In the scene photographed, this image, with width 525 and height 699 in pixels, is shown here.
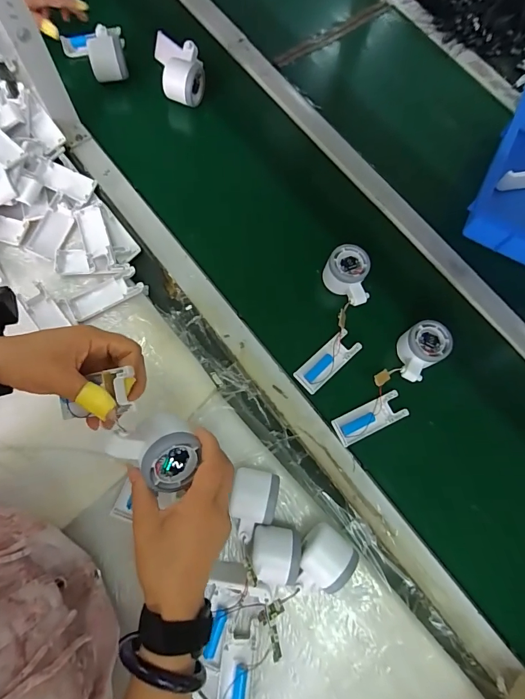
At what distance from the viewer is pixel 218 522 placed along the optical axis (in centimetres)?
30.3

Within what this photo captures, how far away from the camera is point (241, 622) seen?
1.441 ft

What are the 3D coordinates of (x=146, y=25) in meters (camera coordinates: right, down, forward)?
(-0.250, -0.696, 0.827)

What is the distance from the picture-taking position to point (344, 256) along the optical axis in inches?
21.69

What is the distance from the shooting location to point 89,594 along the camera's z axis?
37.3 cm

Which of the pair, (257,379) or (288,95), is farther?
(288,95)

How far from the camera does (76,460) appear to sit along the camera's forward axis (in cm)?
47.5

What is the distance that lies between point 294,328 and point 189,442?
0.337 meters

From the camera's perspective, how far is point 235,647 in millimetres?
430

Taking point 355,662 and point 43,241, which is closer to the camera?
point 355,662

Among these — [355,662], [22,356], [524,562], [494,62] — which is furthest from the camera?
[494,62]

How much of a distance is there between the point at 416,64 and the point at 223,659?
1.027 metres

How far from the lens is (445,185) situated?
0.701 metres

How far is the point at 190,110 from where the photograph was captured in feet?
2.272

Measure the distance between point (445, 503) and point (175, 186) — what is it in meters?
0.794

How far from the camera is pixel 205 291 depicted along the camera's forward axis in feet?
1.838

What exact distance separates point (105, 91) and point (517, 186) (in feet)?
2.400

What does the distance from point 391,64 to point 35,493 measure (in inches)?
37.53

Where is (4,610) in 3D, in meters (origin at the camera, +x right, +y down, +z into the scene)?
(-0.173, 0.175, 0.244)

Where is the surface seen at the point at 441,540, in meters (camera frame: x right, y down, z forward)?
(0.327, 0.349, 0.688)

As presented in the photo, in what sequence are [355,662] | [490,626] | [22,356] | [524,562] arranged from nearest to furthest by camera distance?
[22,356], [355,662], [490,626], [524,562]

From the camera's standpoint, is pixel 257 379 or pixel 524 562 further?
pixel 524 562

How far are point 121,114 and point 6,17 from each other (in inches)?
9.21
